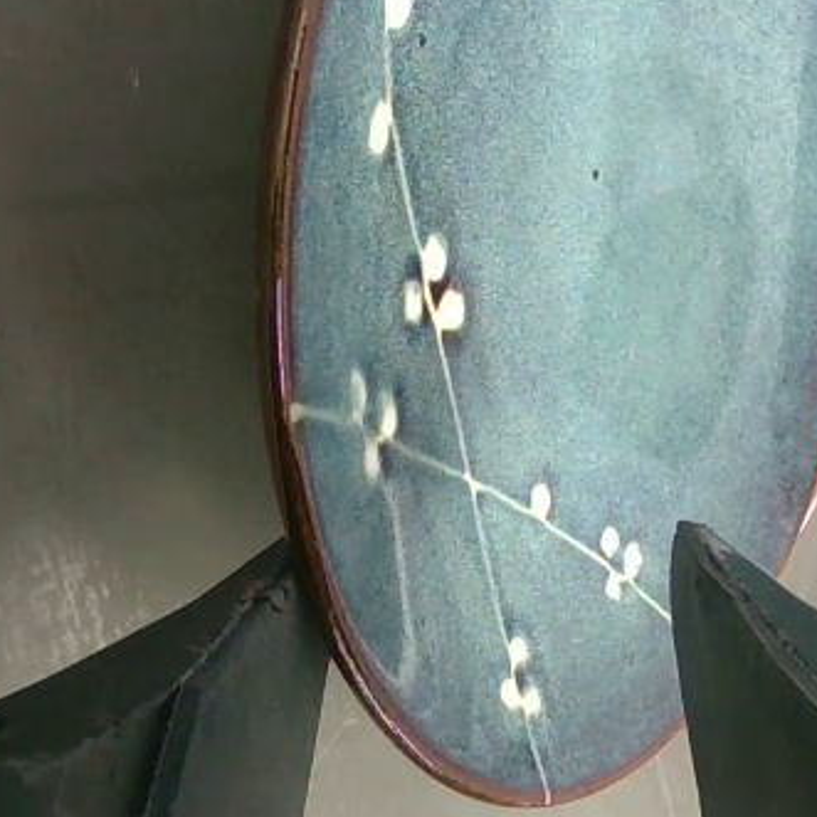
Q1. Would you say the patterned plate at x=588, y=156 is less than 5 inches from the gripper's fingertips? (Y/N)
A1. Y.

